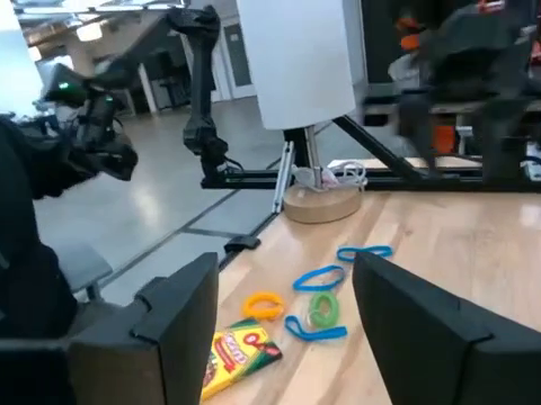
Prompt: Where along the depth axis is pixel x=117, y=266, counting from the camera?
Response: Somewhere near 100.2 in.

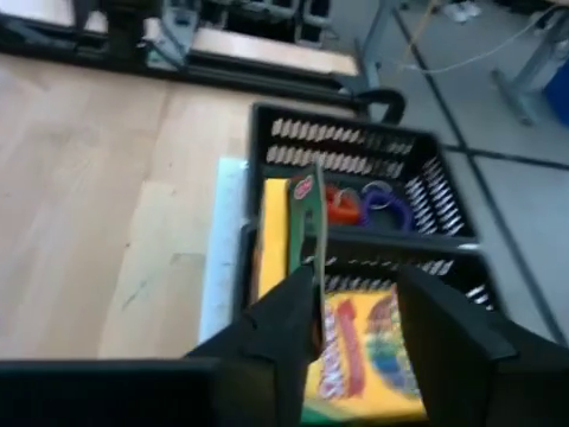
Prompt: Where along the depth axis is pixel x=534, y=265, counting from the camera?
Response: Somewhere near 65.3 in.

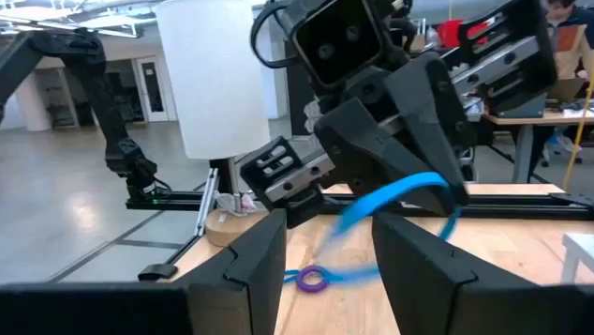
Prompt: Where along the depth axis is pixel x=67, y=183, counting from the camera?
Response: Somewhere near 158.8 in.

